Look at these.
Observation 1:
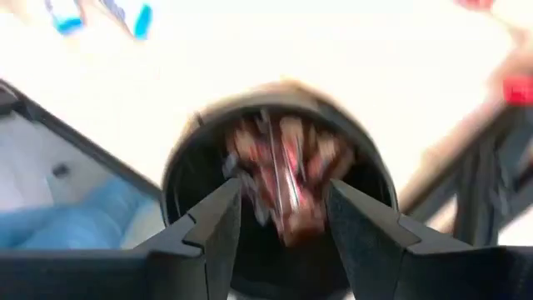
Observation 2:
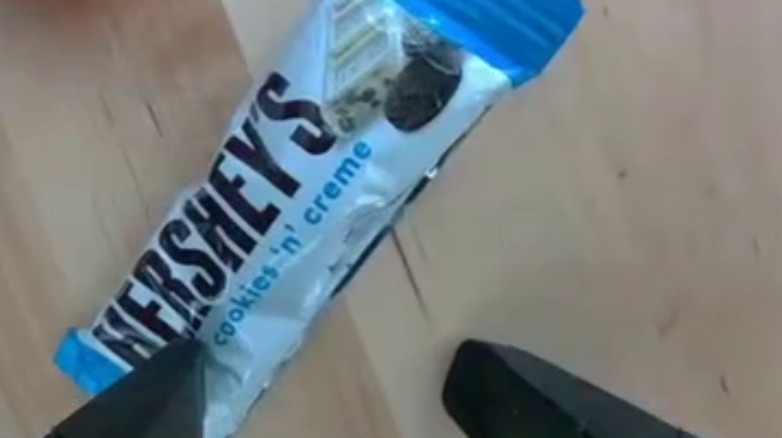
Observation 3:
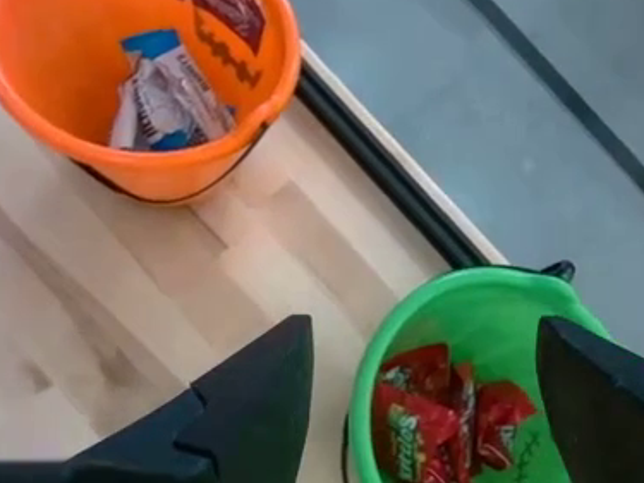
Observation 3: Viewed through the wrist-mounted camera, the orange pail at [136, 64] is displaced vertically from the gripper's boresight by 4.0 centimetres up.
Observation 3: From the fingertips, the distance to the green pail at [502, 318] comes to 26.1 centimetres.
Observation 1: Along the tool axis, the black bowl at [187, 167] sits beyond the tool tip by 6.5 centimetres.
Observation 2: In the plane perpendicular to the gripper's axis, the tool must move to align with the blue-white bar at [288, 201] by 1.1 centimetres left and 3.1 centimetres up.
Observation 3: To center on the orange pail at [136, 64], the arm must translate left.
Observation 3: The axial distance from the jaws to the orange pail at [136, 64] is 33.3 centimetres.
